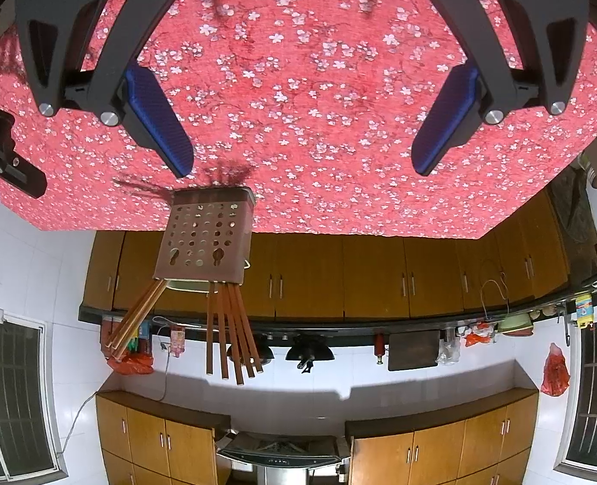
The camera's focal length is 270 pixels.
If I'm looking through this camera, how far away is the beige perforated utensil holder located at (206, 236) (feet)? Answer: 1.1 feet
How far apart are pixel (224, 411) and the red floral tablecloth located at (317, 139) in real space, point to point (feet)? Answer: 6.9 feet
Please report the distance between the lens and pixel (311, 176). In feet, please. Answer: 1.1 feet
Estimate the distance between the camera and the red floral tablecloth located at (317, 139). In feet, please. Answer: 0.9 feet
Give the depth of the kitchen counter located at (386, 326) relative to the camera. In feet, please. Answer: 4.5 feet
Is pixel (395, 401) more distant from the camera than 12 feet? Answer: nope
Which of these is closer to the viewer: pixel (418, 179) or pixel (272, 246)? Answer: pixel (418, 179)
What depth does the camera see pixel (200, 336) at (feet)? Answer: 6.3 feet
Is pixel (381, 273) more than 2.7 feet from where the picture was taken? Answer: yep
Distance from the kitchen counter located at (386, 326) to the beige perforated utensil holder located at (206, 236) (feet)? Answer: 4.3 feet
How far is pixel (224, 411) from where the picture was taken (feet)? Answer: 5.6 feet
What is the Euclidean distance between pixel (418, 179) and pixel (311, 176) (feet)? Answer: 0.5 feet
